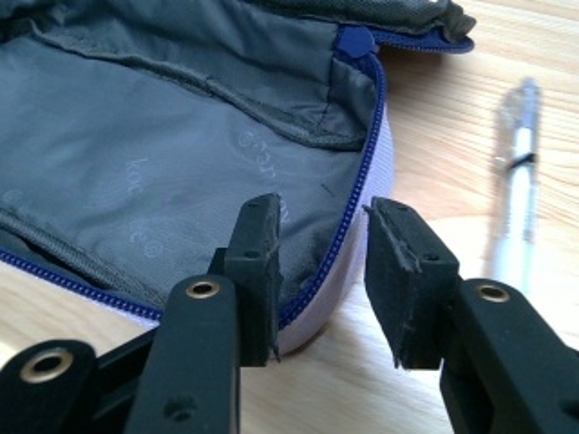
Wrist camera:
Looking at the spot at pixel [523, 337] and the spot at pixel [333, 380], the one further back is the spot at pixel [333, 380].
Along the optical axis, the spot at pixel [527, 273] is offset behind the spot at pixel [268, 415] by two centimetres.
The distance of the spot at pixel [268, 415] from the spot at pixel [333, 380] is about two centimetres.
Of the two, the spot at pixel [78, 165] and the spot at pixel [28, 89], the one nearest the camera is the spot at pixel [78, 165].
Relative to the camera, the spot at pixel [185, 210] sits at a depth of thirteen centimetres.
